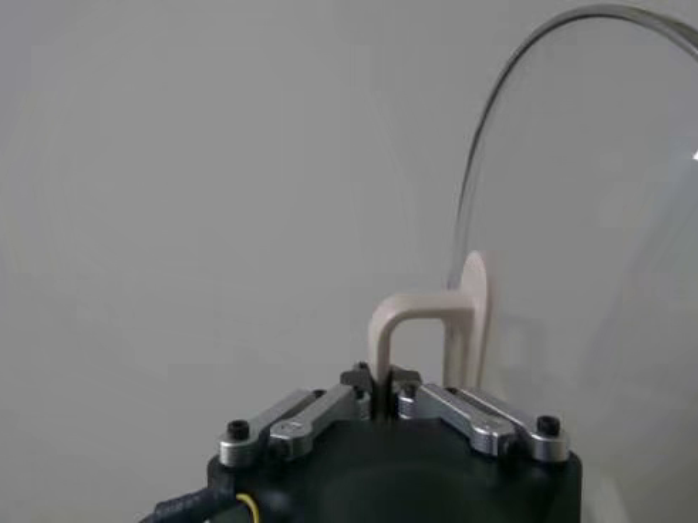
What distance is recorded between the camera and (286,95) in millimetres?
582

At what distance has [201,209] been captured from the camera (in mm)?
659

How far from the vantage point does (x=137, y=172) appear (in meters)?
0.667

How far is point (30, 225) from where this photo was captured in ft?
2.415

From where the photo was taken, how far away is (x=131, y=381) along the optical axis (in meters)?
0.787

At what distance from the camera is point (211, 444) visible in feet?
2.581

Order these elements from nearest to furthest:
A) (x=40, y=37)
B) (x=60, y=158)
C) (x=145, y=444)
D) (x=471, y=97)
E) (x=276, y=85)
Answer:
(x=471, y=97), (x=276, y=85), (x=40, y=37), (x=60, y=158), (x=145, y=444)

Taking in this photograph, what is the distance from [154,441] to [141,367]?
0.148 m

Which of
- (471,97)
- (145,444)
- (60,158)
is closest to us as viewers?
(471,97)

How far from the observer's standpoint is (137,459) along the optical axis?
2.760ft

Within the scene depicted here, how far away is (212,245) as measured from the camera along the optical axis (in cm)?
67.2

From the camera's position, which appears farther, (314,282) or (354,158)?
(314,282)

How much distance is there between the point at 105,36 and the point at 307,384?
554 millimetres

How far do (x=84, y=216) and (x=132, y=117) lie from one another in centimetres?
17.9

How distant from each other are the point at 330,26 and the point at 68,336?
0.650 meters

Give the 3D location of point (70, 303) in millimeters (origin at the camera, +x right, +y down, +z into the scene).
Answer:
(-457, 69, 765)

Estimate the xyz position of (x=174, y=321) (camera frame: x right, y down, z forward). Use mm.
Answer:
(-272, 94, 728)

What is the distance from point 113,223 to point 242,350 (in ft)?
0.888

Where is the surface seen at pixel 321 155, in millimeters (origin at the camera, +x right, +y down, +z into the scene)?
(-34, -134, 594)

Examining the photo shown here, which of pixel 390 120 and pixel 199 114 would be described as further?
pixel 199 114

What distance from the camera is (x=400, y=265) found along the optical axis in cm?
61.6

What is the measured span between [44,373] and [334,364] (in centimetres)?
54.3
